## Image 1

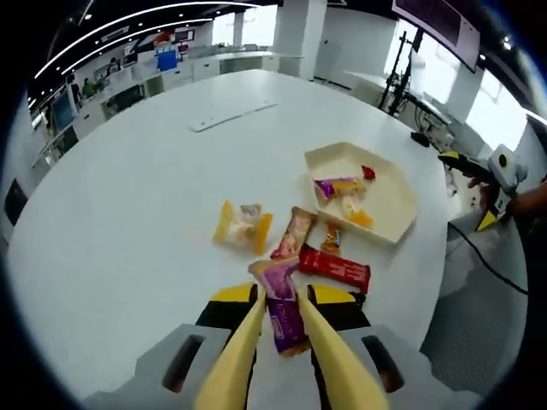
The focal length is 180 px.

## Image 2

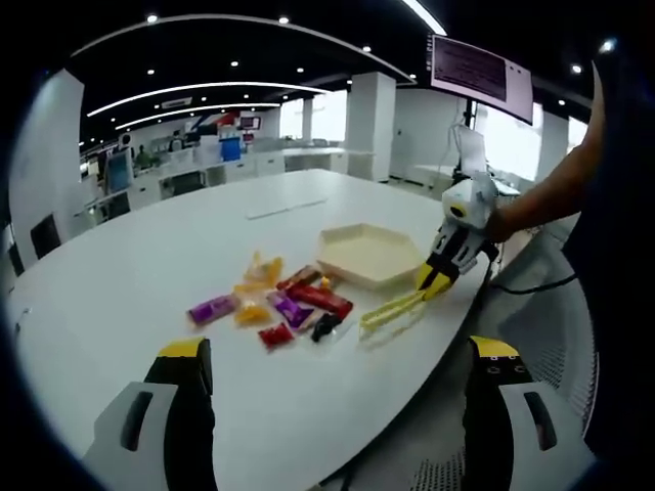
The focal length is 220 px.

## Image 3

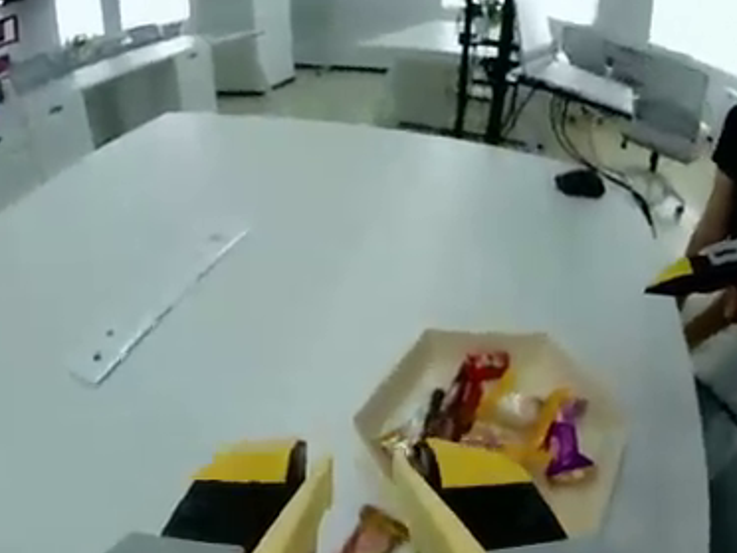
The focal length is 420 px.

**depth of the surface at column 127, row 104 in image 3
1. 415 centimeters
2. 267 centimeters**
2

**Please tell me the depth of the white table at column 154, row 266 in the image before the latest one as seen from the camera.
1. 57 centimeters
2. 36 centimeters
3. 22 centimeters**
2

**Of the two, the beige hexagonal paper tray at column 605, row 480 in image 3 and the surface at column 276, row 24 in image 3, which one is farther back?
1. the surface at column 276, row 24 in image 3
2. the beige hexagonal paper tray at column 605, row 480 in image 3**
1

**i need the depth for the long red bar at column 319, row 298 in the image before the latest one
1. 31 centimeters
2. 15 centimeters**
1

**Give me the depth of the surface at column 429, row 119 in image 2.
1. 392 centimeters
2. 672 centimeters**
1

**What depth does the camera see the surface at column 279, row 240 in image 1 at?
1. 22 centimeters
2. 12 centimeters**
1

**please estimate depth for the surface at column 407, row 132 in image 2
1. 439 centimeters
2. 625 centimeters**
1

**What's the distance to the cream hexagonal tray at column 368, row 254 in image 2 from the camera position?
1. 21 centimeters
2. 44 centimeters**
2

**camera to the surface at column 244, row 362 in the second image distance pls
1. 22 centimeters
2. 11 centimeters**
1

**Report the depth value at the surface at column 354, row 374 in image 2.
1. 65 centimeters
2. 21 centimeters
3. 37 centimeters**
2

